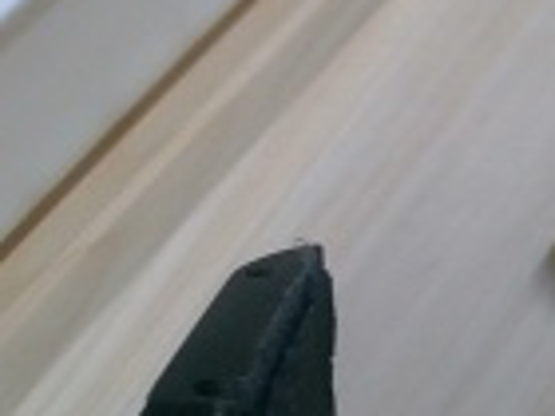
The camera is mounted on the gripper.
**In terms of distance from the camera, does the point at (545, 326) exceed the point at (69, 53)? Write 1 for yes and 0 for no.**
0

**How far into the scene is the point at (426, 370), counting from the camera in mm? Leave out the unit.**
163

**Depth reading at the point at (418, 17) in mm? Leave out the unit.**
212

